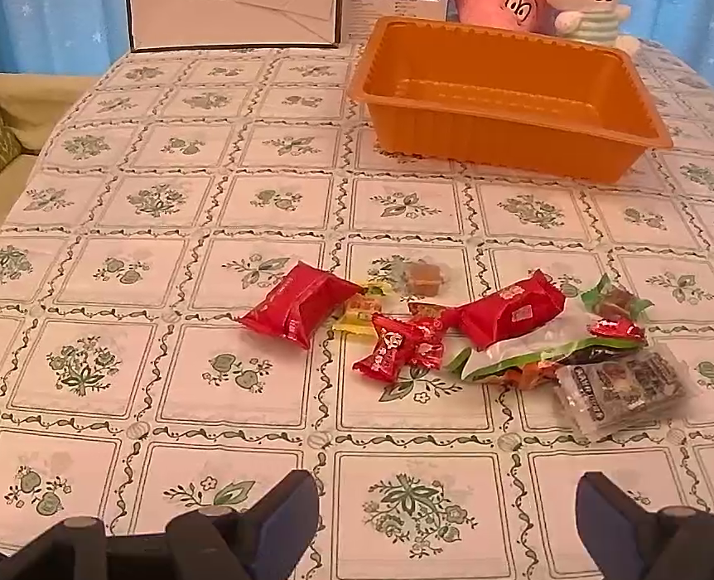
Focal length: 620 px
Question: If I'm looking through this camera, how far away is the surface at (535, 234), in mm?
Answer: 460

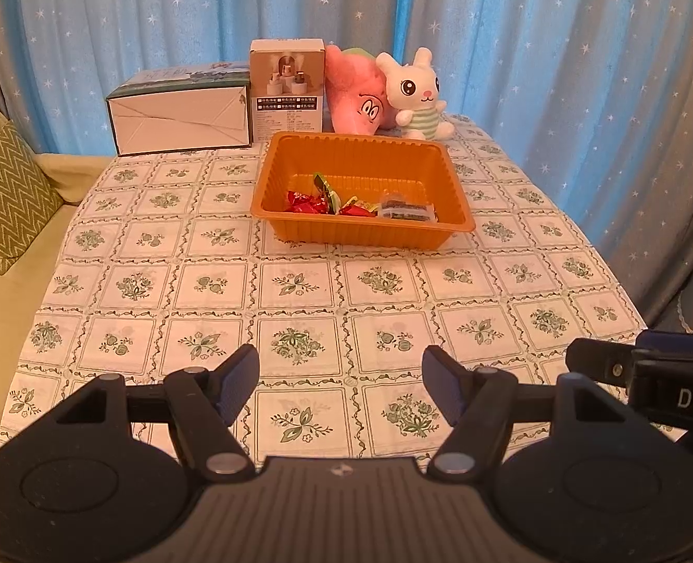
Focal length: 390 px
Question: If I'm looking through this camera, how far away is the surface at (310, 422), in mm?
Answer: 341

